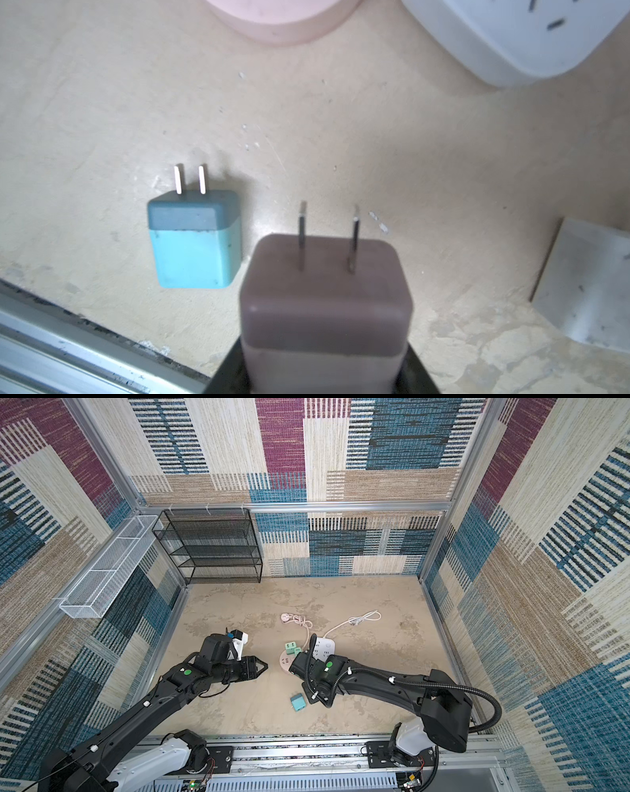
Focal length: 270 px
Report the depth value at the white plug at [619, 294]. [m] Roughly 0.133 m from the viewpoint.
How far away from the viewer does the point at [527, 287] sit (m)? It's roughly 0.167 m from the lens.
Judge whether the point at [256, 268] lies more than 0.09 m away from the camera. no
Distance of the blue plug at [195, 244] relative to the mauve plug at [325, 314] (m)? About 0.101 m apart.
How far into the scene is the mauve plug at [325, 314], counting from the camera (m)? The camera is 0.060 m from the mauve plug at [325, 314].
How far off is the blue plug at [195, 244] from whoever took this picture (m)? That's 0.139 m.
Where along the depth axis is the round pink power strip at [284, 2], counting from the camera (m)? Maybe 0.112 m.
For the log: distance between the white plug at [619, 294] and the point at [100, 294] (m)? Straight line: 0.293 m.
